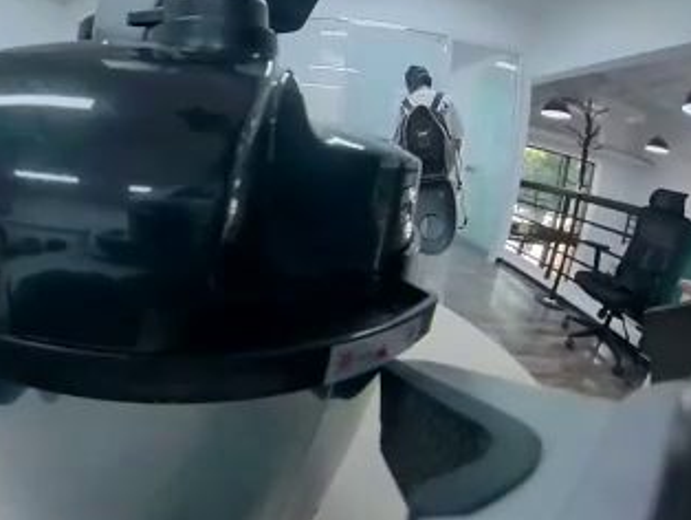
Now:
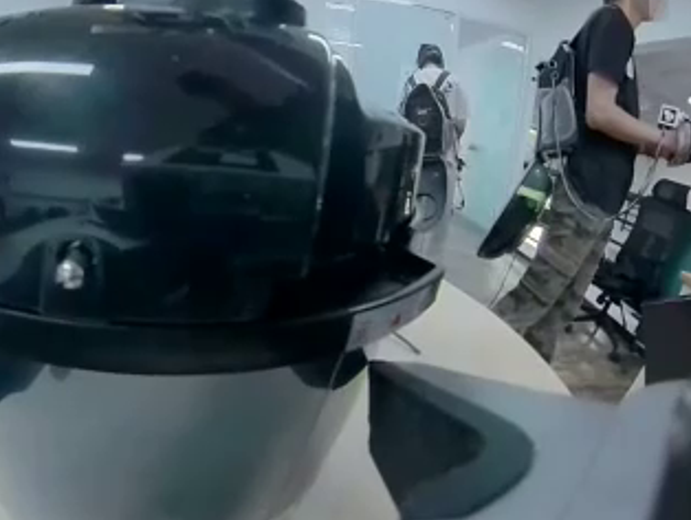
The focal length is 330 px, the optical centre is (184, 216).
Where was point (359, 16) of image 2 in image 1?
[352, 42]
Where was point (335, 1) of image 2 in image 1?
[328, 27]
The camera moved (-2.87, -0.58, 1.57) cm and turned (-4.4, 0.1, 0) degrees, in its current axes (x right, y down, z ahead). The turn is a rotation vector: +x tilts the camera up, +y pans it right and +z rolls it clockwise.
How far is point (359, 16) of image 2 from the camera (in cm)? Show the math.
Match in image 1: (352, 42)
Lens distortion: too large to triangulate
Depth ≈ 307.4 cm
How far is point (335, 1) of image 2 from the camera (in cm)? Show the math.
Match in image 1: (328, 27)
Lens distortion: too large to triangulate
Depth ≈ 310.0 cm
